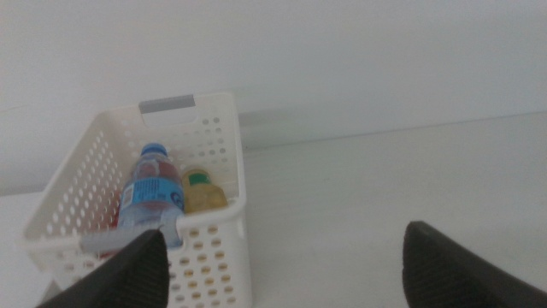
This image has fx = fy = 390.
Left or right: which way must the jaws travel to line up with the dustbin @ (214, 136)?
left
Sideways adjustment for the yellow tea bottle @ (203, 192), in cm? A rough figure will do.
9 centimetres left
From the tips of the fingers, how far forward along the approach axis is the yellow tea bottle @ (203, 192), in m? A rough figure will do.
approx. 0.32 metres
